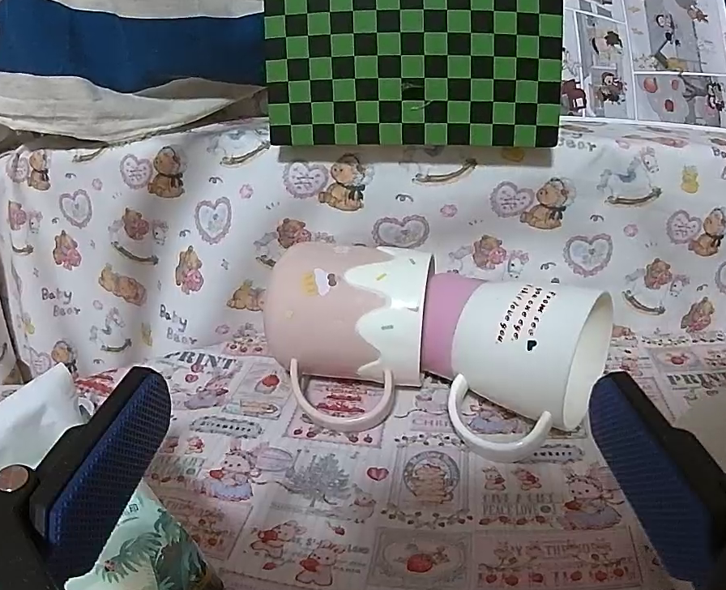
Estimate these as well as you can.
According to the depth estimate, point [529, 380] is nine inches from the camera.
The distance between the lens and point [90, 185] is thirteen inches.
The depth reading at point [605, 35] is fourteen inches.
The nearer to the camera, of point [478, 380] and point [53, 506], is point [53, 506].
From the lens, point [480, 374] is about ten inches away.
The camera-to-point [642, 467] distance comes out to three inches.
